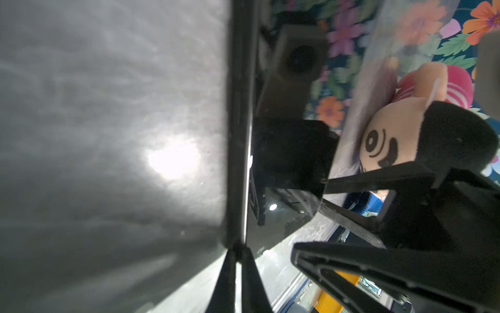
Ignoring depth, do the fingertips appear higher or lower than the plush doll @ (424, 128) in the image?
The fingertips are lower in the image.

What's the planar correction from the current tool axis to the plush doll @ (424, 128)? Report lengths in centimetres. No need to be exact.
Shift 16 cm right and 4 cm up.

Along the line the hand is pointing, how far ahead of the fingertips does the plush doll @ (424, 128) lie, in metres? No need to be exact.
0.08 m along the approach axis.

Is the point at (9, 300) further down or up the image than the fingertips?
In the image, the point at (9, 300) appears further down.

